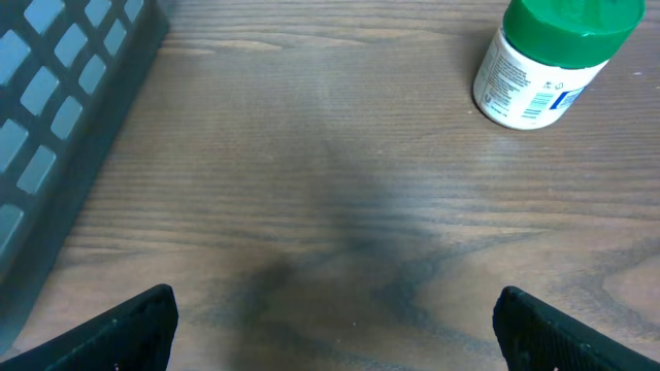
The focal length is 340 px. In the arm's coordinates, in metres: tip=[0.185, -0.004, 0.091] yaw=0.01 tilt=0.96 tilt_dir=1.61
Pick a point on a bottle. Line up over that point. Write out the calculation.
Bottle: at (560, 36)
Spot straight below the gripper: (336, 337)
Error right in the image ≈ 0.120 m
Error up in the image ≈ 0.142 m
Image right, in the arm's axes = (cos(yaw), sin(yaw)) = (cos(0.01), sin(0.01)) = (1.000, 0.010)
Image up, in the arm's axes = (-sin(yaw), cos(yaw)) = (-0.010, 1.000)
Move = error right × image right + error up × image up = 0.120 × (1.000, 0.010) + 0.142 × (-0.010, 1.000) = (0.119, 0.143) m
New position = tip + move = (0.185, -0.004) + (0.119, 0.143) = (0.304, 0.139) m
Distance to move = √(0.119² + 0.143²) = 0.186 m
Lined up to begin with (within 0.02 m)? 0.186 ≥ 0.02, so no
